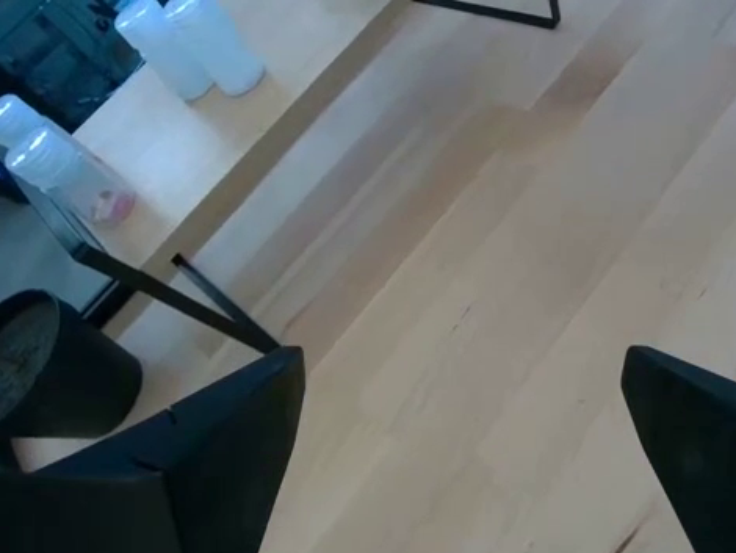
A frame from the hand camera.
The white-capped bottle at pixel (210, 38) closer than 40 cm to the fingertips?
Yes
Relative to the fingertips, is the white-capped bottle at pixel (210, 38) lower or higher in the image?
Higher
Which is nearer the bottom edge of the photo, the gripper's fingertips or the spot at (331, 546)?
The spot at (331, 546)
